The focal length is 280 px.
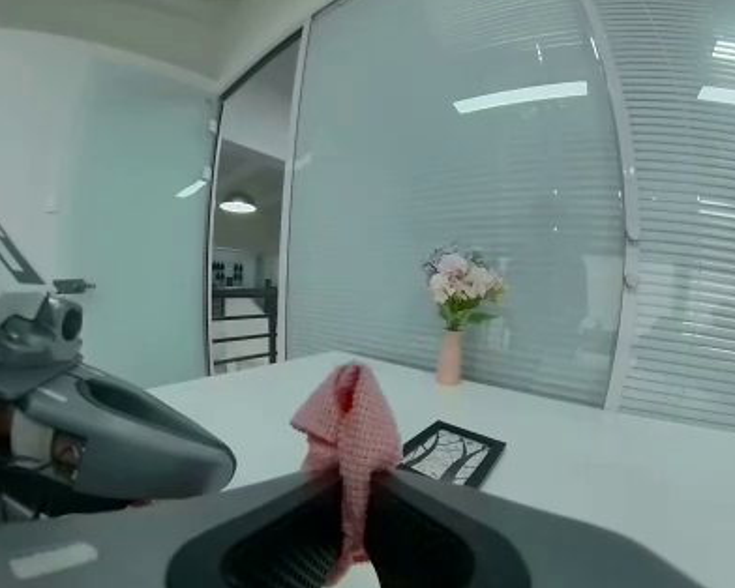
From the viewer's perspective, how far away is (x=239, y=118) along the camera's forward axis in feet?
6.758

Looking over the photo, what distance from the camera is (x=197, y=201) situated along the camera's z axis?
161.2 centimetres

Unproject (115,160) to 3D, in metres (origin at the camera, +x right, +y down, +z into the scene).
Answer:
(-1.398, -0.803, 1.214)

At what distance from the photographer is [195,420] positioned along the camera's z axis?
371 mm

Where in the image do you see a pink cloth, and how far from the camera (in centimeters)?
(349, 429), 9.6 centimeters

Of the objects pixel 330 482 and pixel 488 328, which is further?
pixel 488 328

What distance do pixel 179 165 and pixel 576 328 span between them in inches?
82.21

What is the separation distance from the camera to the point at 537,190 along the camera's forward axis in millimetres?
600

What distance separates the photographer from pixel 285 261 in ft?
3.683

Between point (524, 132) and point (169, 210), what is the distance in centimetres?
178.5

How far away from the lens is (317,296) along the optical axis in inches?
39.84

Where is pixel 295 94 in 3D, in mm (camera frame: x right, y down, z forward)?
(-312, -903, 1134)

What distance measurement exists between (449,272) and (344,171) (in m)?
0.601

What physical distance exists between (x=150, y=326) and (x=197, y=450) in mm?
1718

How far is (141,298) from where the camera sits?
1.336 meters

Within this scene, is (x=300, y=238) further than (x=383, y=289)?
Yes

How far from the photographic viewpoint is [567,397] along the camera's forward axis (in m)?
0.540

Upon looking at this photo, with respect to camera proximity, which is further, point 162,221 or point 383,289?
point 162,221
